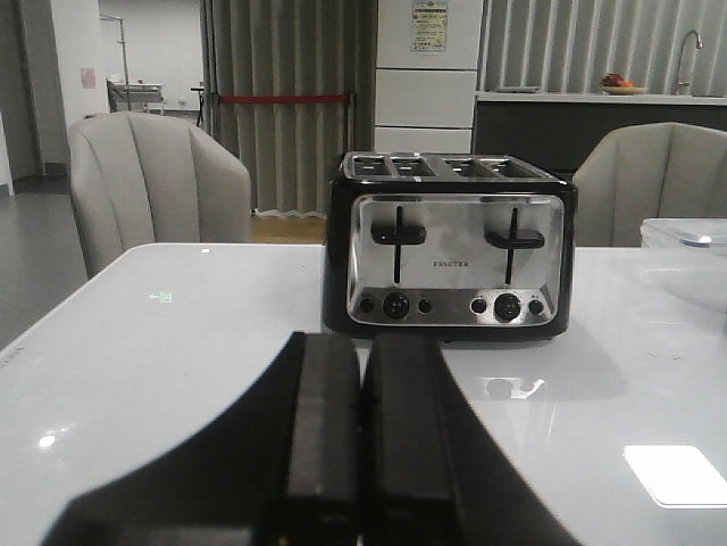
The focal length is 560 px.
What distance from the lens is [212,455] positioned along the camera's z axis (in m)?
0.072

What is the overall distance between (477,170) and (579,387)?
272mm

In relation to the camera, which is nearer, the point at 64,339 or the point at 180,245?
the point at 64,339

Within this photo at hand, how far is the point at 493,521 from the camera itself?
0.065 metres

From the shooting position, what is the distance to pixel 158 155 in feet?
5.212

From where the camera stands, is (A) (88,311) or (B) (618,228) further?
(B) (618,228)

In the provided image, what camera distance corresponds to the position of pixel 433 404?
0.090m

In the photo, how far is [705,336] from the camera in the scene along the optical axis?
63.6cm

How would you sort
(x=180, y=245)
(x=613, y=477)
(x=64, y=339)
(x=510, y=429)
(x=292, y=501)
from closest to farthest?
(x=292, y=501)
(x=613, y=477)
(x=510, y=429)
(x=64, y=339)
(x=180, y=245)

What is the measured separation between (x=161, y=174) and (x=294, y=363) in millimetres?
1609

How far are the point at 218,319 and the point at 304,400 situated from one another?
58.3 centimetres

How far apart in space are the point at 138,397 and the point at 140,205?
118.0 cm

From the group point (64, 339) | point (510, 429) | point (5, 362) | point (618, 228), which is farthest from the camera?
point (618, 228)

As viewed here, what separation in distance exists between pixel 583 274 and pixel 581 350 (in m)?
0.263

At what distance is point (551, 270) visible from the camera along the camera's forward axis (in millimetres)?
571

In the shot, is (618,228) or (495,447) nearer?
(495,447)

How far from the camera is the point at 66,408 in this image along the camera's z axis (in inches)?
18.57

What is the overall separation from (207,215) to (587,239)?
115.0 centimetres

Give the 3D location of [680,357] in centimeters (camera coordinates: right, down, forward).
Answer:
(32.9, 11.4, 58.3)

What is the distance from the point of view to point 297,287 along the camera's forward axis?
753 millimetres

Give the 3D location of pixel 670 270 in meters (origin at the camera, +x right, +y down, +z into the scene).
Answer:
(0.417, 0.031, 0.764)

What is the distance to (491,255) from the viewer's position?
0.567 metres

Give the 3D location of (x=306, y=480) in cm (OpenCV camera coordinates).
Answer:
(-0.8, 3.0, 7.2)
